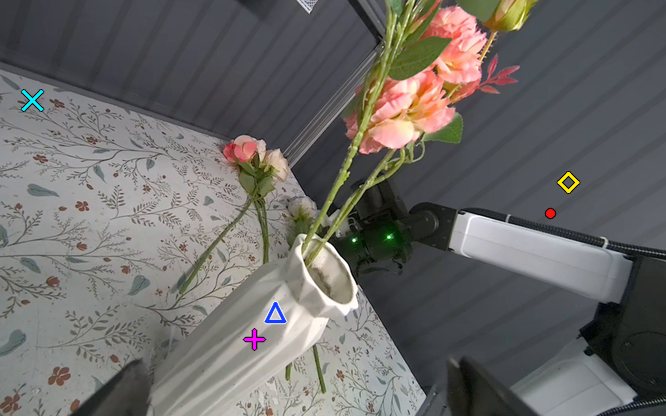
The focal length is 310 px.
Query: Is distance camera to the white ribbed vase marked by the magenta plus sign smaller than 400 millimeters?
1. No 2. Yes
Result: 2. Yes
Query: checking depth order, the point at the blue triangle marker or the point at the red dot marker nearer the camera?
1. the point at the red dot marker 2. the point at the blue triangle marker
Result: 2. the point at the blue triangle marker
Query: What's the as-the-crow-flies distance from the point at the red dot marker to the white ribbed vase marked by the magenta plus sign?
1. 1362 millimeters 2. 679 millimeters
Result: 2. 679 millimeters
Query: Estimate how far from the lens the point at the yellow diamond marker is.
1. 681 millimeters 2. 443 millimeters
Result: 1. 681 millimeters
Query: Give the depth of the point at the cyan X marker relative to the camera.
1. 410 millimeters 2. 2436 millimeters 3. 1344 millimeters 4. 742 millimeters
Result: 1. 410 millimeters
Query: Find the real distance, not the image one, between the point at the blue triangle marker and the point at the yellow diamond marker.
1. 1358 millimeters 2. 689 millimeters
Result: 2. 689 millimeters
